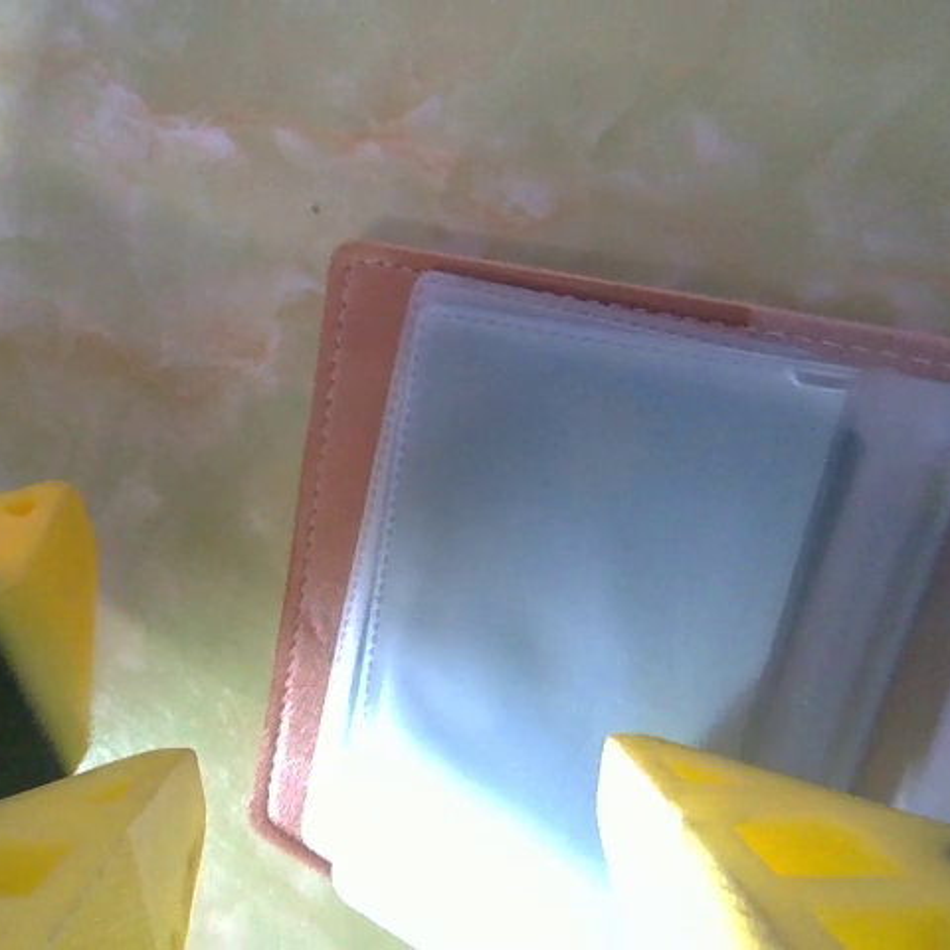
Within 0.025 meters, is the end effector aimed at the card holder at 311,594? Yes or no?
Yes
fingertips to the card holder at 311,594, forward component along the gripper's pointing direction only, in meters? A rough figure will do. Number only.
0.04
